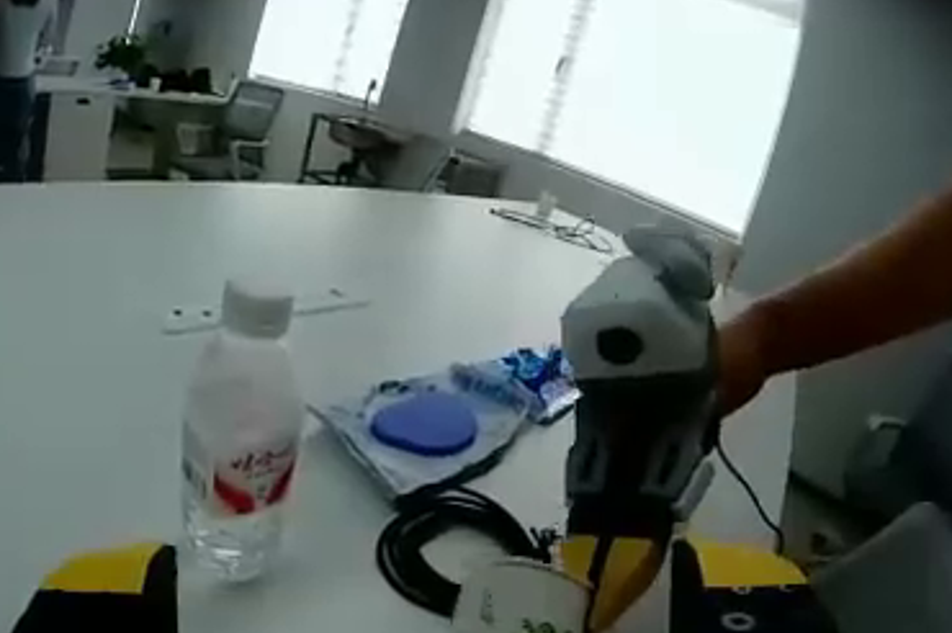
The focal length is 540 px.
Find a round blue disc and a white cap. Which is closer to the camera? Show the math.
Round blue disc: at (436, 425), depth: about 47.7 cm
White cap: at (250, 310), depth: about 22.2 cm
Comparison: 22.2 < 47.7
Answer: white cap
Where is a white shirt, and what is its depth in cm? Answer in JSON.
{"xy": [16, 32], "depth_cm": 173.2}
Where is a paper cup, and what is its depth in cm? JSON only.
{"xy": [521, 611], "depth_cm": 19.9}
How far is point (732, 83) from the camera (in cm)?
211.9
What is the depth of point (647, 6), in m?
2.316
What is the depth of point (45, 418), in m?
0.336
